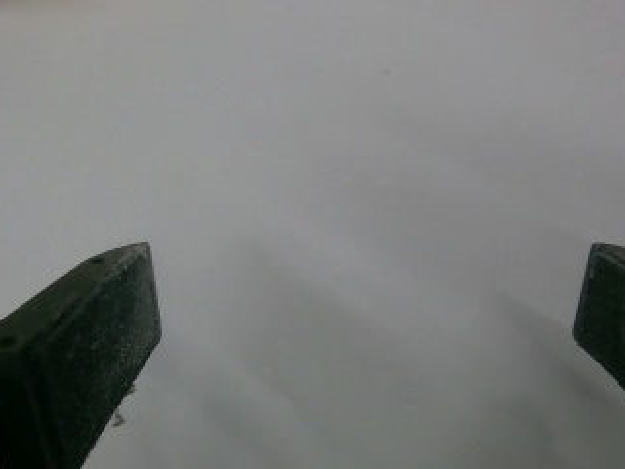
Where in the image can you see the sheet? 358,176
